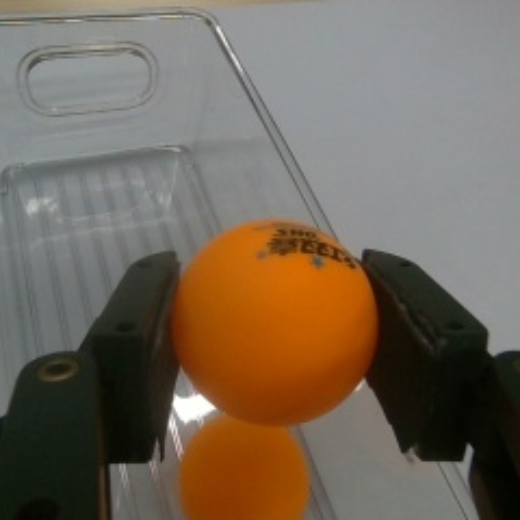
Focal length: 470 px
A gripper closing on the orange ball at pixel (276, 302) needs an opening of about 0.034 m.
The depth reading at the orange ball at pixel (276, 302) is 0.066 m.
